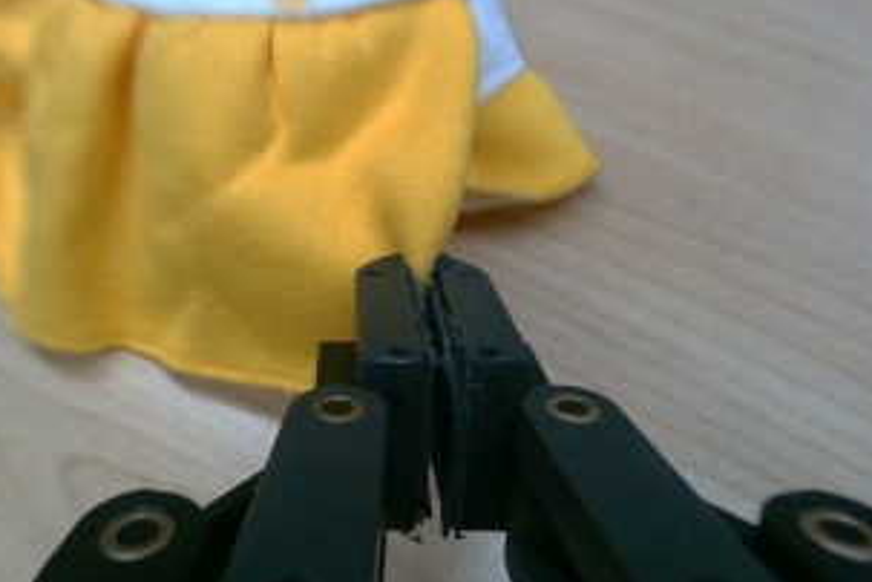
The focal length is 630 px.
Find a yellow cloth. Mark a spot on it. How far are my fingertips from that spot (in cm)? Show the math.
Where the fingertips would meet: pixel (411, 304), depth ≈ 11.2 cm
Yellow cloth: pixel (202, 159), depth ≈ 12.8 cm
Forward = object depth − fingertip depth = 12.8 − 11.2 = 1.6 cm
Right of the fingertips ≈ -4.1 cm
Down from the fingertips ≈ -2.9 cm
Total distance = √(forward² + right² + down²) = √(1.6² + (-4.1)² + (-2.9)²) = 5.3 cm
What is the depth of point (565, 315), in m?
0.141
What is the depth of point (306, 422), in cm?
6.8
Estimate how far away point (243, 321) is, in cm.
12.2
